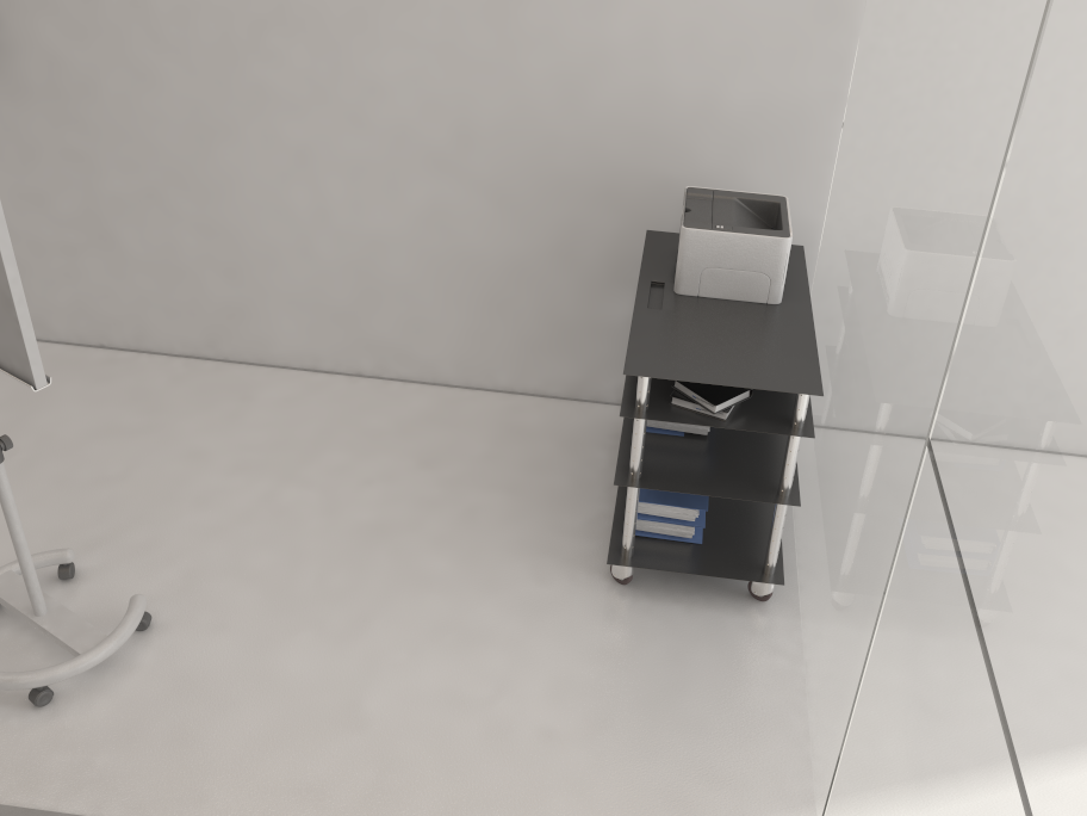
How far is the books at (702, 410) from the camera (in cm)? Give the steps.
Edge pixels: (671, 402), (730, 414)
Actual size ≈ 18.1 cm
Size in pixels = √((730 - 671)² + (414 - 402)²) = 60 px
Focal length ≈ 1060 px
Depth = focal length · actual size / size in pixels = 1060 · 18.1 / 60 = 319.8 cm
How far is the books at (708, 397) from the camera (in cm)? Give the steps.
Edge pixels: (674, 387), (750, 394)
Actual size ≈ 22.9 cm
Size in pixels = √((750 - 674)² + (394 - 387)²) = 76 px
Depth = focal length · actual size / size in pixels = 1060 · 22.9 / 76 = 319.4 cm
